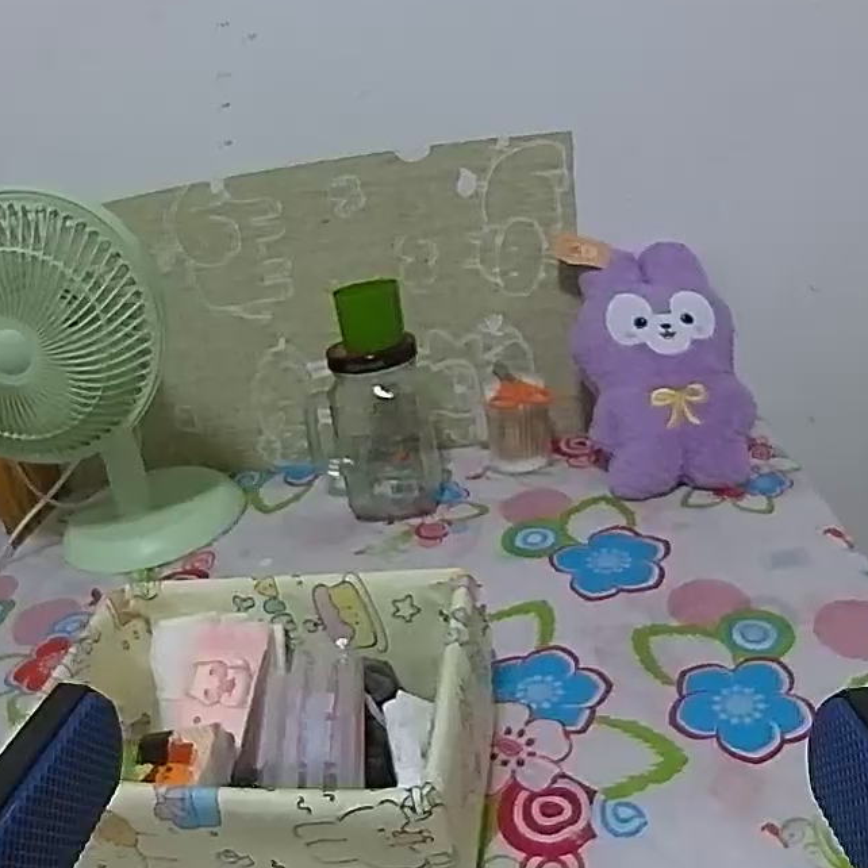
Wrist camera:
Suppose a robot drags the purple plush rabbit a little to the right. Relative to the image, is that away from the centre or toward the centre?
away from the centre
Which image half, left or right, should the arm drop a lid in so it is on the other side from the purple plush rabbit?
left
